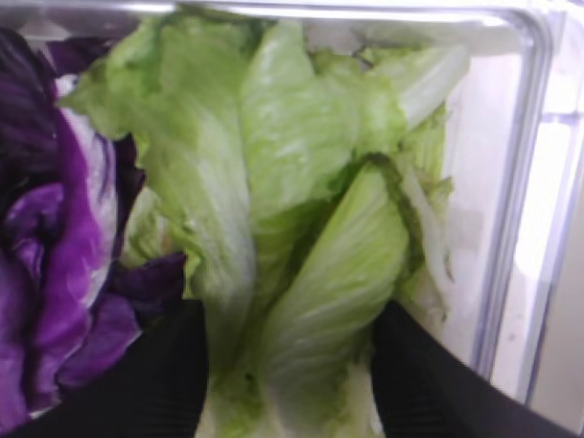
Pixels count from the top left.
How far back from the lens is the spot at 532,86?
The camera is 8.4 cm from the spot at 532,86.
How far is the lettuce at 297,242 located from the spot at 348,216?
Straight line: 1.2 cm.
Compute the depth of the lettuce at 297,242 in camera coordinates.
Estimated at 10.0 cm.
What margin of depth does the spot at 85,138 have over the spot at 348,216?
2.2 cm.
the camera and the spot at 48,113 more than 30 cm apart?
no
How far does the camera sit from the spot at 182,47?
About 8.9 cm.
Estimate the camera's range to the spot at 446,301.
Roughly 10.9 cm from the viewpoint.
In this picture, how far from the camera is the spot at 161,196?
I'd say 11.2 cm.
